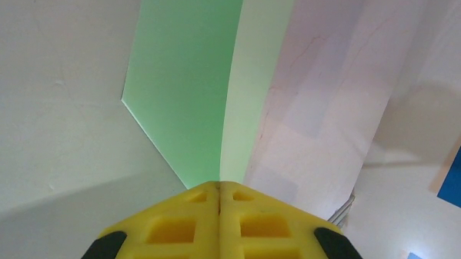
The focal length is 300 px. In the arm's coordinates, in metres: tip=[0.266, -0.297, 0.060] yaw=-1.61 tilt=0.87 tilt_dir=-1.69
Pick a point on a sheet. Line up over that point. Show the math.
Sheet: at (192, 54)
Going straight down, the gripper lands at: (136, 141)
Error right in the image ≈ 0.029 m
Error up in the image ≈ 0.027 m
Image right, in the arm's axes = (cos(yaw), sin(yaw)) = (cos(-1.61), sin(-1.61)) = (-0.039, -0.999)
Image up, in the arm's axes = (-sin(yaw), cos(yaw)) = (0.999, -0.039)
Move = error right * image right + error up * image up = 0.029 * (-0.039, -0.999) + 0.027 * (0.999, -0.039) = (0.026, -0.030) m
Target = tip + move = (0.266, -0.297) + (0.026, -0.030) = (0.292, -0.327) m
Length of the move = sqrt(0.026^2 + (-0.030)^2) = 0.040 m
Already lined up (within 0.02 m)? 0.040 >= 0.02, so no
